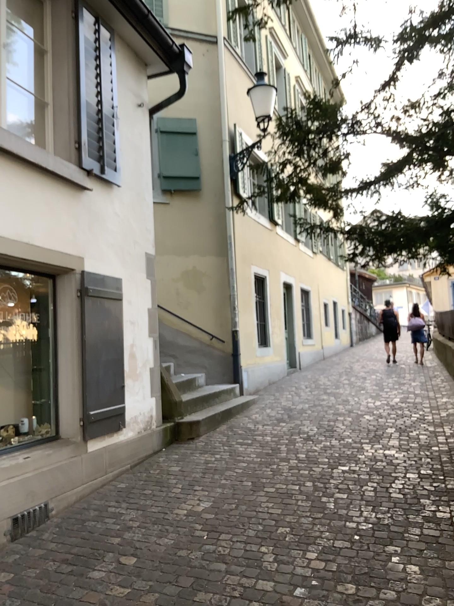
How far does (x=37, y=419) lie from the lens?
4.30 meters

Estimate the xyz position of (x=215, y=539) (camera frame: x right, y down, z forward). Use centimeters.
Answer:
(-8, 156, 334)

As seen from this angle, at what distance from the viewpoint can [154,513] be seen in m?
3.78

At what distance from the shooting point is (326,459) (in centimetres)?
490

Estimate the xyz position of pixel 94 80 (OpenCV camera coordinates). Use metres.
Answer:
(-1.24, -2.06, 4.75)

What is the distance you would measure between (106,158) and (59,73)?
32.0 inches

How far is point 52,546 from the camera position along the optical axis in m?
3.30

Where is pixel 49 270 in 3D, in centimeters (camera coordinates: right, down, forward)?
(-149, -26, 425)

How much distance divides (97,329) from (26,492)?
4.84 feet

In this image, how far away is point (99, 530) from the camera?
352 centimetres

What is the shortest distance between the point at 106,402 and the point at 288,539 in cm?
203

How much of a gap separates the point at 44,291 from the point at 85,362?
69cm

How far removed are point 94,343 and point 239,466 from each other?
5.80ft

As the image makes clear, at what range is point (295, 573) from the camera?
9.51 feet

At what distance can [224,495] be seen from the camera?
4.10 m

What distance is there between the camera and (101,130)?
4.75 m

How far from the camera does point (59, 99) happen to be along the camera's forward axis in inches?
178
